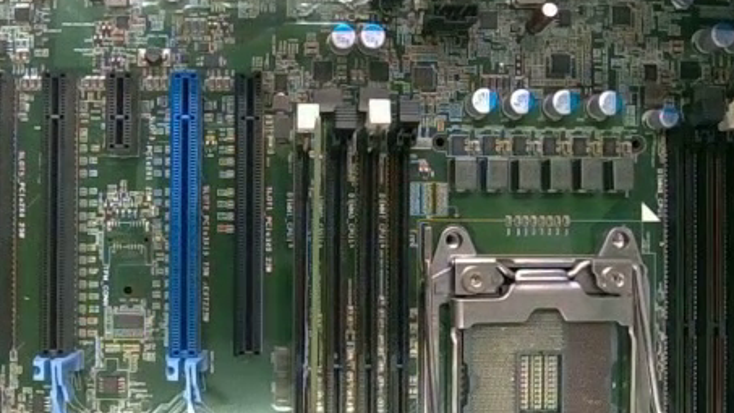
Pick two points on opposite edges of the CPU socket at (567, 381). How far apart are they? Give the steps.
True size: about 7.7 cm
Edges: (422, 379), (655, 383)
Size in the image = sqrt((655 - 422)^2 + (383 - 379)^2) = 233 px
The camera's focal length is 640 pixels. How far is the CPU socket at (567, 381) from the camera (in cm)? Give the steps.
Distance from the camera = focal length * true size / size in the image = 640 * 7.7 / 233 = 21.2 cm
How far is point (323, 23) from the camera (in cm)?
21.0
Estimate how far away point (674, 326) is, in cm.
21.0
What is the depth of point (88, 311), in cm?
20.8
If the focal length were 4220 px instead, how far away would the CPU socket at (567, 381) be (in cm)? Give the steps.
Distance from the camera = focal length * true size / size in the image = 4220 * 7.7 / 233 = 139.5 cm
